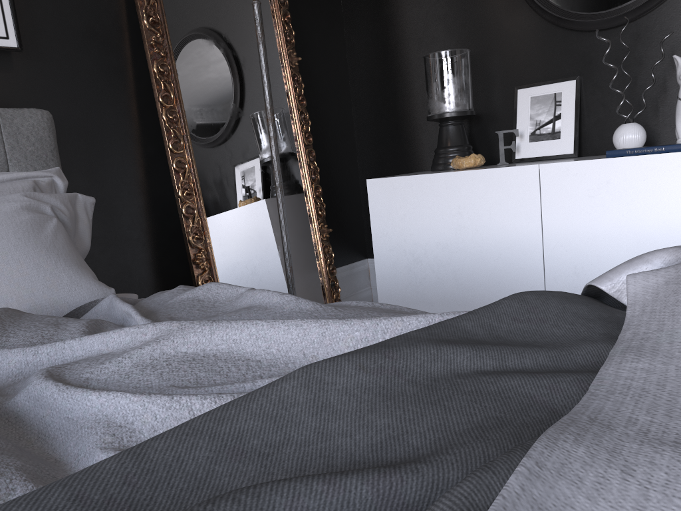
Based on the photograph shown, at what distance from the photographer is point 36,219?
5.52 feet

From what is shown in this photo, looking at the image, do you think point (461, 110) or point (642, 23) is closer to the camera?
point (642, 23)

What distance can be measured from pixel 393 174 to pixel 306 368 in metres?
3.23

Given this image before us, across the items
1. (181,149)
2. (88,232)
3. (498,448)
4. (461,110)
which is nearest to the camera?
(498,448)

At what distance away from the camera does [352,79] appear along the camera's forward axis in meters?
3.84

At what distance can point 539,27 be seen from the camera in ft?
10.0

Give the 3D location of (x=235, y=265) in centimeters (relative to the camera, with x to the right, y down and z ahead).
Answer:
(-52, -1, 291)

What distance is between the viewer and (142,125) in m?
2.68

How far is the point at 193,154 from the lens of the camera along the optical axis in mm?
2762

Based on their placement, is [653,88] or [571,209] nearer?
[571,209]

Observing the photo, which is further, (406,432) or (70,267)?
(70,267)

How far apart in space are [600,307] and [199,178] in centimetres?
218

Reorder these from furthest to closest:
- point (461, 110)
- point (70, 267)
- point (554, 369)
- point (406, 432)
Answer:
point (461, 110), point (70, 267), point (554, 369), point (406, 432)

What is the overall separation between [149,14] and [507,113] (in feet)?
6.23

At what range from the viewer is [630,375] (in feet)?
2.06

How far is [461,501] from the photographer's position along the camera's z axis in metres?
0.38

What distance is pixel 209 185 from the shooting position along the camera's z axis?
9.24 feet

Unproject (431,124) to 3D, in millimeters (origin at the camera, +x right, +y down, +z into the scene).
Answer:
(551, -858, 3552)

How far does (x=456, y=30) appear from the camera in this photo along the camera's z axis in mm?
3340

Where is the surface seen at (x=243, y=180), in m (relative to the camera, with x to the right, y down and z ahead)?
(-0.49, -0.44, 2.98)

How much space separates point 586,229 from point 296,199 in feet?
4.99

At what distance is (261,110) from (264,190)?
16.9 inches

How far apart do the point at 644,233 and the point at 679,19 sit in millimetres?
1097
